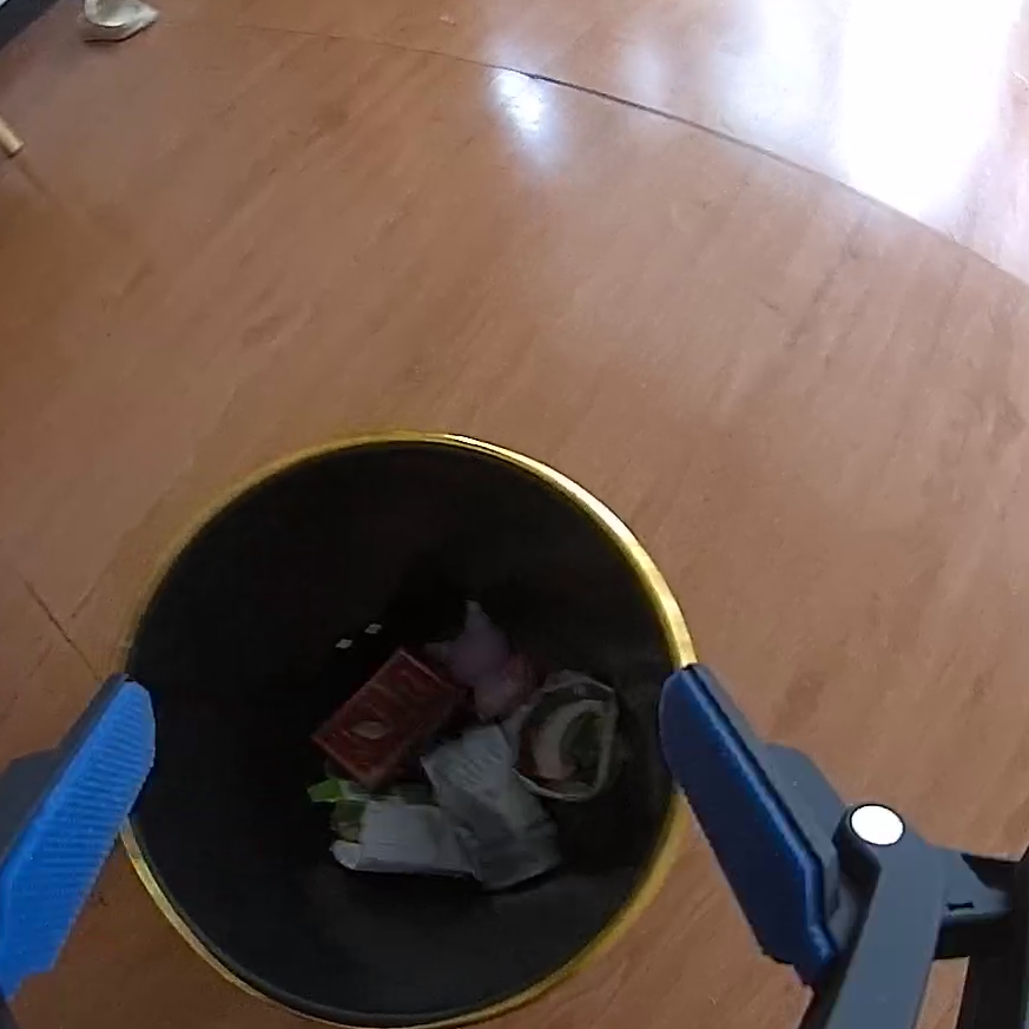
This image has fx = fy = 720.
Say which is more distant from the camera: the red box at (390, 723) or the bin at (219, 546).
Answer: The red box.
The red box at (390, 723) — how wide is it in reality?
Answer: 2.2 inches.
